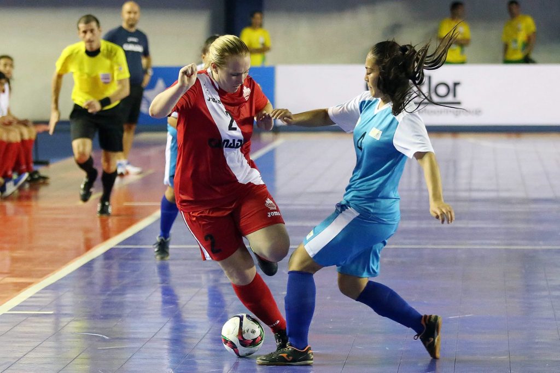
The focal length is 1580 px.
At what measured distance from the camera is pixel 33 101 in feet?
122

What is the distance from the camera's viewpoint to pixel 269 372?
8529mm

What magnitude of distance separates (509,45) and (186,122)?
25.7 meters

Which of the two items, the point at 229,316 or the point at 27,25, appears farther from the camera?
the point at 27,25

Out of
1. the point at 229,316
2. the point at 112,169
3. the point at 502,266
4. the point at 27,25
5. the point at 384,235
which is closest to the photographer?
the point at 384,235

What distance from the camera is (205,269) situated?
1301cm

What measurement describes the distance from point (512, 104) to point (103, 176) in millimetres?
15116

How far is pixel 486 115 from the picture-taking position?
1219 inches

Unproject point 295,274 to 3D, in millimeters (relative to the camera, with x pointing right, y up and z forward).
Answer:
(80, -469, 8460)

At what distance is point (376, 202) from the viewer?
27.2 feet

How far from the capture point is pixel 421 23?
38027 mm

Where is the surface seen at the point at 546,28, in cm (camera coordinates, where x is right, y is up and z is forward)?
(630, 373, 3750)

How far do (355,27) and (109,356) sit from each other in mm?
29767

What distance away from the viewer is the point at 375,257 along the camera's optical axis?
8.56m

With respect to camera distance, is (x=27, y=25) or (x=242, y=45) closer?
(x=242, y=45)

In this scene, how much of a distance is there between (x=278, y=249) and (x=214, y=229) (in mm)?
375

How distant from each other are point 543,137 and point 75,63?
14.6m

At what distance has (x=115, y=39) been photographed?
76.1ft

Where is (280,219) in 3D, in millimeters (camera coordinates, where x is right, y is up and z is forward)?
(2, -188, 8990)

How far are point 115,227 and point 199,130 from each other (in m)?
7.57

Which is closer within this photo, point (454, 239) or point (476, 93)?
point (454, 239)

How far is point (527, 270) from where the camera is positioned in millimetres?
12749

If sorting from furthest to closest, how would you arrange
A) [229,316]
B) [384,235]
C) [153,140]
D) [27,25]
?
1. [27,25]
2. [153,140]
3. [229,316]
4. [384,235]
